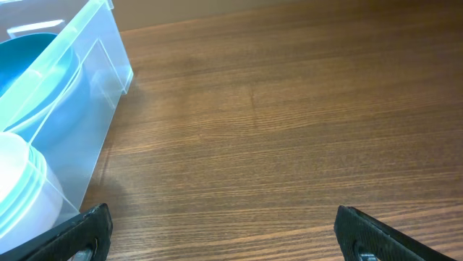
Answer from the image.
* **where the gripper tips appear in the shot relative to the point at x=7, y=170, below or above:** below
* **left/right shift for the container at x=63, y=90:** 16.5 centimetres left
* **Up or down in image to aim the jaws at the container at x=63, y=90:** up
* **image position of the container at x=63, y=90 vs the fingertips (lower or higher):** higher
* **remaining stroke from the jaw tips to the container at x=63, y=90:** 15.1 centimetres
